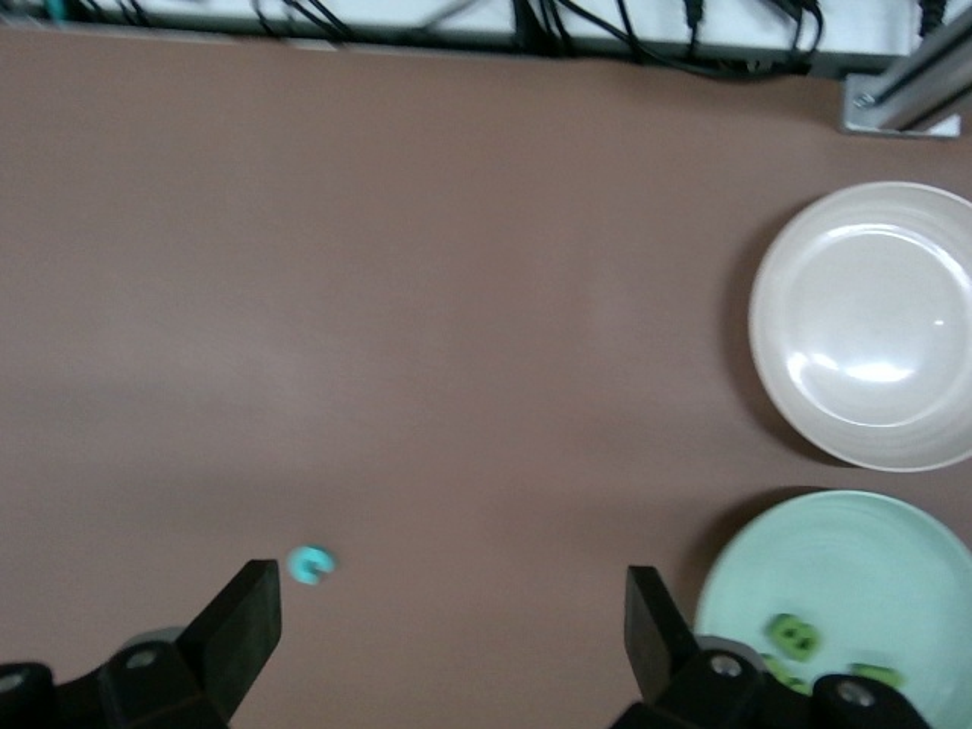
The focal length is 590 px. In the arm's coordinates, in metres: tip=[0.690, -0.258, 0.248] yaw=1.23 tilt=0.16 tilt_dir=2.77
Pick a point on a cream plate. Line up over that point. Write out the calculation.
Cream plate: pixel (861, 292)
Where the gripper would land: (476, 484)
Gap right in the image: about 0.277 m
Gap up in the image: about 0.130 m
Image right, in the arm's axes = (cos(yaw), sin(yaw)) = (cos(1.23), sin(1.23)) = (0.334, 0.942)
Image up, in the arm's axes = (-sin(yaw), cos(yaw)) = (-0.942, 0.334)
Move = gap right * image right + gap up * image up = 0.277 * (0.334, 0.942) + 0.130 * (-0.942, 0.334) = (-0.030, 0.304) m
New position = tip + move = (0.690, -0.258) + (-0.030, 0.304) = (0.660, 0.046) m
Length of the move = sqrt((-0.030)^2 + 0.304^2) = 0.305 m
Lined up before the move (within 0.02 m)? 0.305 >= 0.02, so no
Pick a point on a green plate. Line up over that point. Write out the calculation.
Green plate: pixel (855, 562)
Where the gripper would land: (476, 484)
Gap right in the image: about 0.264 m
Gap up in the image: about -0.059 m
Image right, in the arm's axes = (cos(yaw), sin(yaw)) = (cos(1.23), sin(1.23)) = (0.334, 0.942)
Image up, in the arm's axes = (-sin(yaw), cos(yaw)) = (-0.942, 0.334)
Move = gap right * image right + gap up * image up = 0.264 * (0.334, 0.942) + (-0.059) * (-0.942, 0.334) = (0.144, 0.229) m
New position = tip + move = (0.690, -0.258) + (0.144, 0.229) = (0.834, -0.029) m
Length of the move = sqrt(0.144^2 + 0.229^2) = 0.271 m
Lined up before the move (within 0.02 m)? 0.271 >= 0.02, so no
